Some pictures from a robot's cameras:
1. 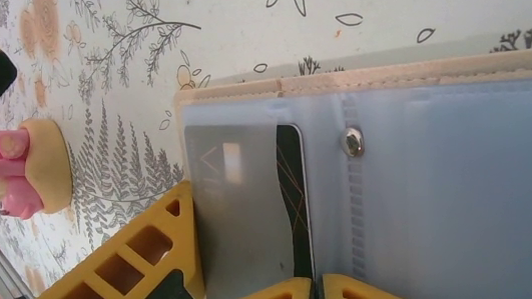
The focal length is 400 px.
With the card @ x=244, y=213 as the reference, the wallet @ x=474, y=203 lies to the right in the picture.
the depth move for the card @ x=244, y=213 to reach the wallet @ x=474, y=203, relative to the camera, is closer
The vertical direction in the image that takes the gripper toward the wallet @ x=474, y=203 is up.
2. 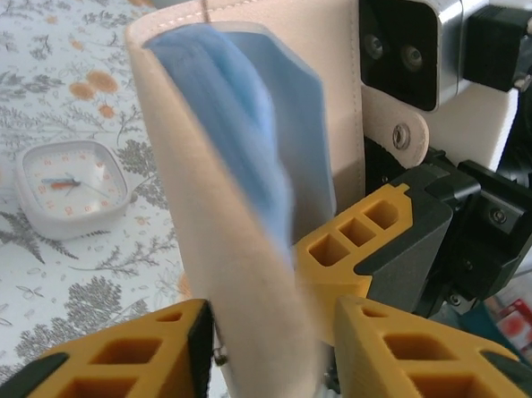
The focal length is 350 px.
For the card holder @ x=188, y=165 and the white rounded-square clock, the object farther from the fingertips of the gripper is the white rounded-square clock.
